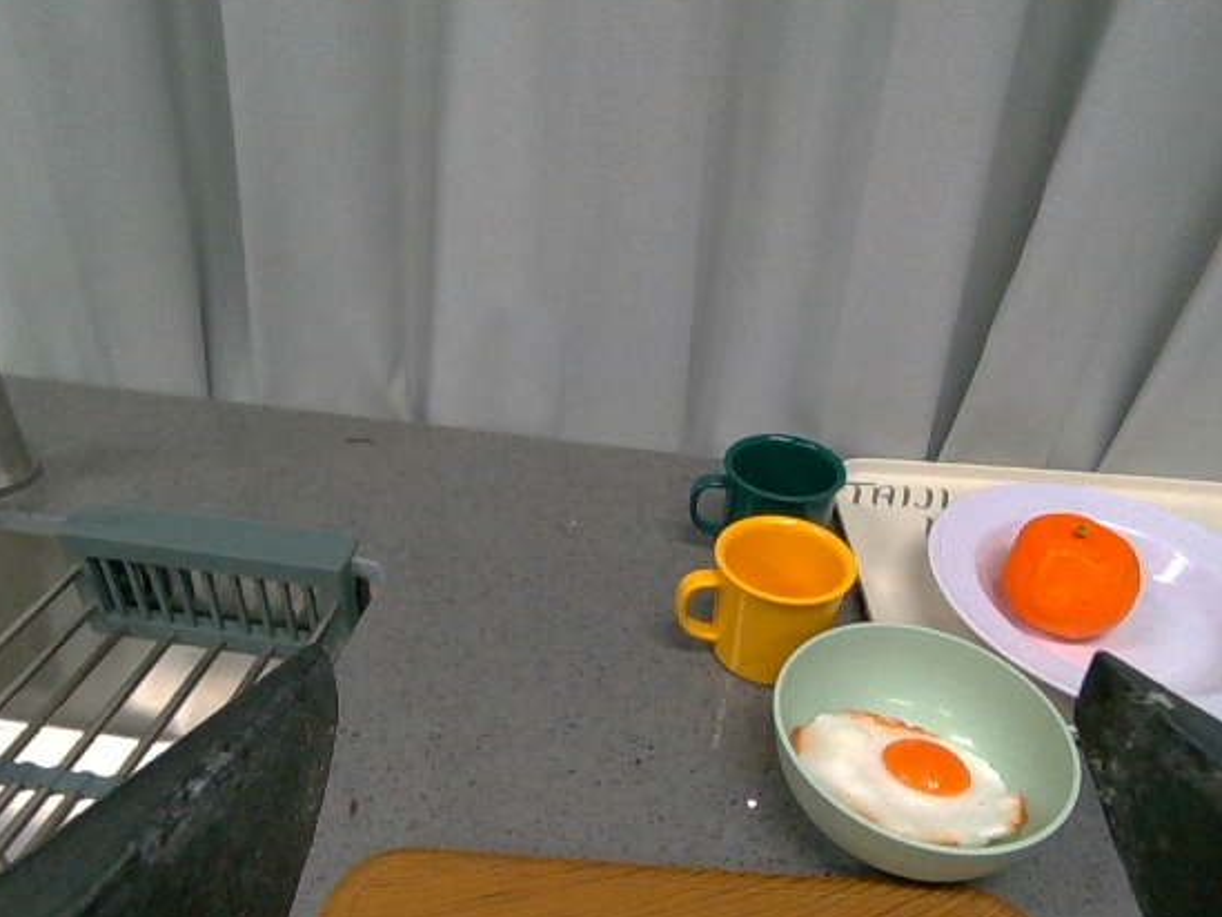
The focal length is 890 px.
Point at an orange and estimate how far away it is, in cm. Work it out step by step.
Position in the image: (1071, 575)
Edge pixels: (1044, 632), (1099, 523)
Apparent span = sqrt((1099 - 1044)^2 + (632 - 523)^2) = 122 px
Physical span: about 7.4 cm
Depth = focal length * physical span / apparent span = 890 * 7.4 / 122 = 54.0 cm
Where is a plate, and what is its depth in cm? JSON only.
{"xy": [1211, 637], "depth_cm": 54.1}
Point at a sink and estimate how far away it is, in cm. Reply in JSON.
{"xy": [41, 702], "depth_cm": 53.6}
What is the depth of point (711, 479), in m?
0.56
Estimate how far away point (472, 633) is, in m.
0.52
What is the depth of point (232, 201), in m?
0.65
